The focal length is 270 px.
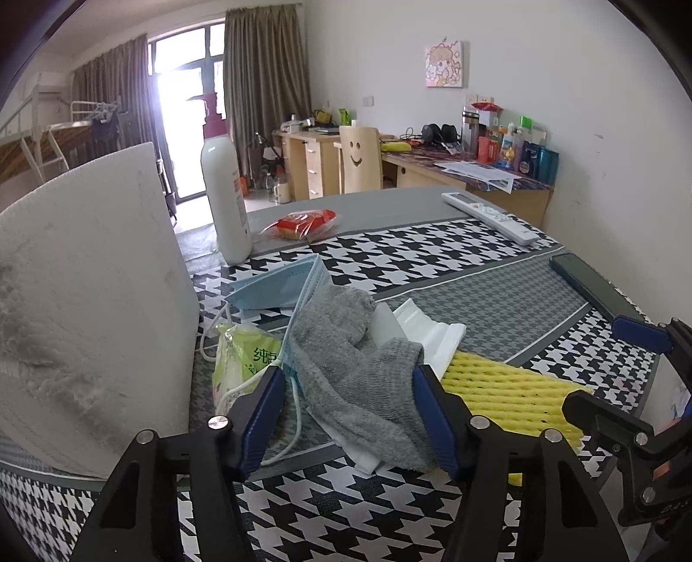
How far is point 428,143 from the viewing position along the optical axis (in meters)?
1.09

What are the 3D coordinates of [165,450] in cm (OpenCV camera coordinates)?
(-5.7, 4.7, 5.9)

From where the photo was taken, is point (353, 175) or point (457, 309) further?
point (353, 175)

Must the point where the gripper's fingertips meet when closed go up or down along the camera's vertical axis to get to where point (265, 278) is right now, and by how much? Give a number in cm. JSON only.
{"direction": "up", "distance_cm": 5.2}

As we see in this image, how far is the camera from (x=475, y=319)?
0.21m

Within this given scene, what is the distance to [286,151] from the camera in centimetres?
236.4

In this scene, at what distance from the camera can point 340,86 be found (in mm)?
2011

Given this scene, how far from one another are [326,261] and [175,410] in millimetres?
206

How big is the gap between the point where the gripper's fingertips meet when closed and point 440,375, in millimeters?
61

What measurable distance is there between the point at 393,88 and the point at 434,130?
2.581 ft

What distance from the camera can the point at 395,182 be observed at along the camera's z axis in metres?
0.99

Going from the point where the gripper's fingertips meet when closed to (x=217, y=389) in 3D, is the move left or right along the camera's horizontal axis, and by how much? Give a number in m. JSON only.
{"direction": "left", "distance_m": 0.077}

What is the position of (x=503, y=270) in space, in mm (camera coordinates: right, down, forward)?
(178, -35, 269)

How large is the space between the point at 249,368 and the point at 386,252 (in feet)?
0.67

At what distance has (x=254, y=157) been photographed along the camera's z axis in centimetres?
267.2

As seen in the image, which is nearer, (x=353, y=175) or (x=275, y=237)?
(x=275, y=237)

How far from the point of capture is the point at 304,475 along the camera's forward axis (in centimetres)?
12.1

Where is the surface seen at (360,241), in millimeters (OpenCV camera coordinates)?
(14, -72, 317)

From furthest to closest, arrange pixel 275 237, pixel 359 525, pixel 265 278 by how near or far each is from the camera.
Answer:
1. pixel 275 237
2. pixel 265 278
3. pixel 359 525

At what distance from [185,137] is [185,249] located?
363.6 cm

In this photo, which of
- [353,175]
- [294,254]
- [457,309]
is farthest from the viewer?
[353,175]

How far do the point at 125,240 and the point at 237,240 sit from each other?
0.564 feet

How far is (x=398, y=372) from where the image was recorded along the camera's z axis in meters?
0.12

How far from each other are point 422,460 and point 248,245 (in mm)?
275

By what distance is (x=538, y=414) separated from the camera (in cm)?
10.9

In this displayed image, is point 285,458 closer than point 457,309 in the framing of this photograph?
Yes

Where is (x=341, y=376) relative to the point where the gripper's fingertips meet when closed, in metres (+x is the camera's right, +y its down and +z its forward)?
(-0.003, 0.004, 0.004)
